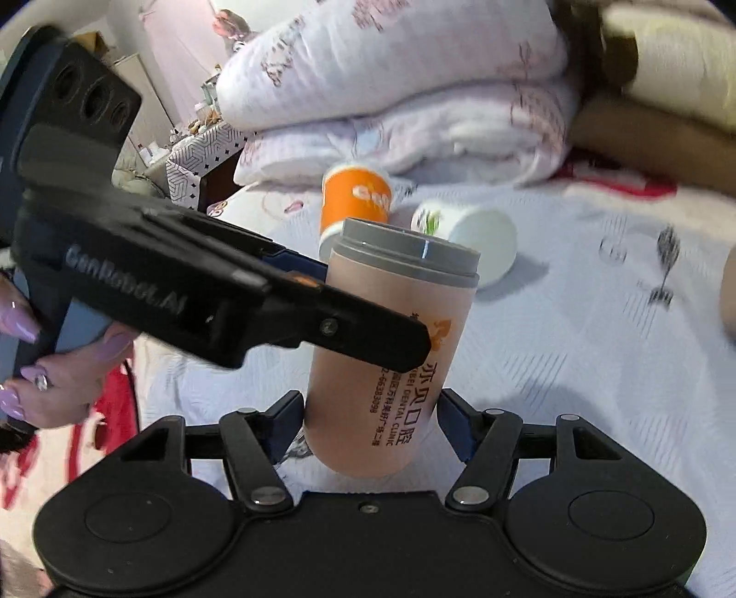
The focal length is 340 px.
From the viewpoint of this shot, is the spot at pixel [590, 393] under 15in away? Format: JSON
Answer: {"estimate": true}
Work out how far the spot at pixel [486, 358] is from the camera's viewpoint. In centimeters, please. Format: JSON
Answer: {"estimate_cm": 22.6}
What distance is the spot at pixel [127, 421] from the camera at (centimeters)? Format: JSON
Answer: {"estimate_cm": 33.5}
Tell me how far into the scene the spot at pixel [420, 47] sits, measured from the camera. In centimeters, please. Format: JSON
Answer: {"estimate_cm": 30.9}
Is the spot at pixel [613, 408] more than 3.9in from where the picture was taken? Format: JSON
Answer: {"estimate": true}
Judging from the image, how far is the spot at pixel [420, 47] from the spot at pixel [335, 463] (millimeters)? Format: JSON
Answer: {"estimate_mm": 428}
